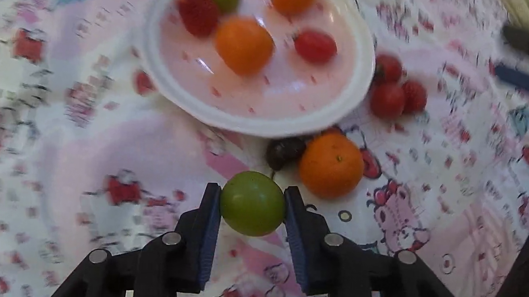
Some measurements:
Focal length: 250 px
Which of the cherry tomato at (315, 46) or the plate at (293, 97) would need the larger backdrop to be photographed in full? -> The plate
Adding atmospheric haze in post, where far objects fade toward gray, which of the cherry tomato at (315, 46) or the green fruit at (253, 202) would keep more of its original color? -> The green fruit
